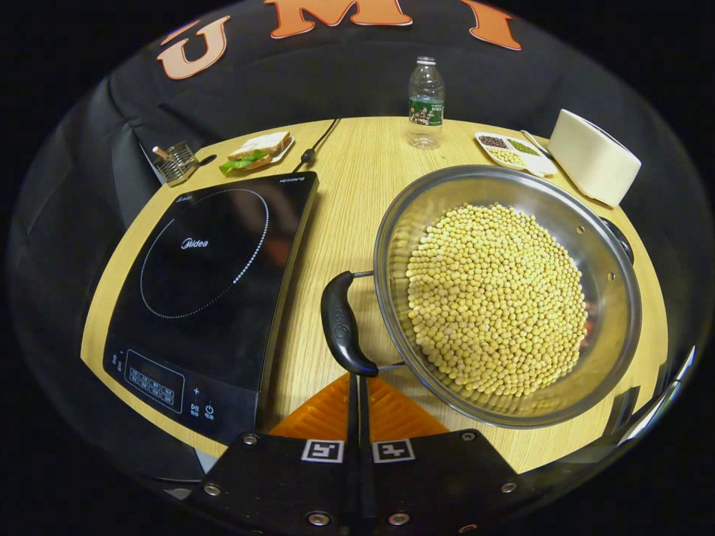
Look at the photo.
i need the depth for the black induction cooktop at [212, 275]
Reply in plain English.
I'd say 197 mm.
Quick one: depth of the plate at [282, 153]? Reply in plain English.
Approximately 386 mm.
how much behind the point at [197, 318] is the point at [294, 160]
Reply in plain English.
The gap is 212 mm.
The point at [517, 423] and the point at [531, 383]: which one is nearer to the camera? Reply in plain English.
Going with the point at [517, 423].
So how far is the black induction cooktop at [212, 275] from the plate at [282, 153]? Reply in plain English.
Somewhere around 314 mm.
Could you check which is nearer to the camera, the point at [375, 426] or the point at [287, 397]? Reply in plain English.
The point at [375, 426] is nearer.
